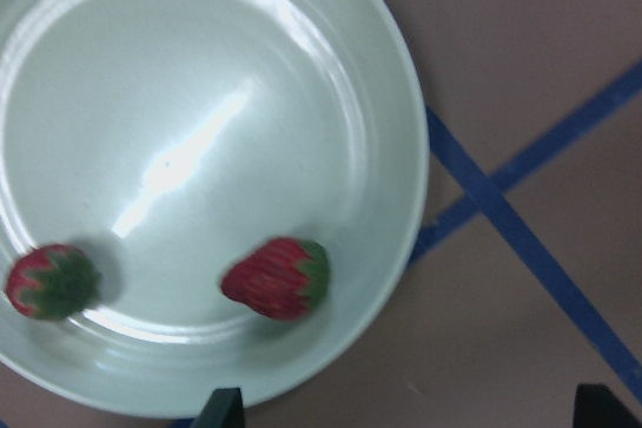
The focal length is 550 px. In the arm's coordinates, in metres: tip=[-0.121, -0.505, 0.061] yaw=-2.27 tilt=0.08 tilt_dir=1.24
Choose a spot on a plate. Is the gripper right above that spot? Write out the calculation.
Plate: at (171, 129)
Where the gripper would land: (412, 323)
Gap right in the image ≈ -0.091 m
Gap up in the image ≈ 0.079 m
Image right, in the arm's axes = (cos(yaw), sin(yaw)) = (cos(-2.27), sin(-2.27)) = (-0.644, -0.765)
Image up, in the arm's axes = (-sin(yaw), cos(yaw)) = (0.765, -0.644)
Move = gap right × image right + gap up × image up = -0.091 × (-0.644, -0.765) + 0.079 × (0.765, -0.644) = (0.119, 0.019) m
Target = tip + move = (-0.121, -0.505) + (0.119, 0.019) = (-0.002, -0.486) m
Length of the move = √(0.119² + 0.019²) = 0.121 m
Lined up (within 0.02 m)? 0.121 ≥ 0.02, so no
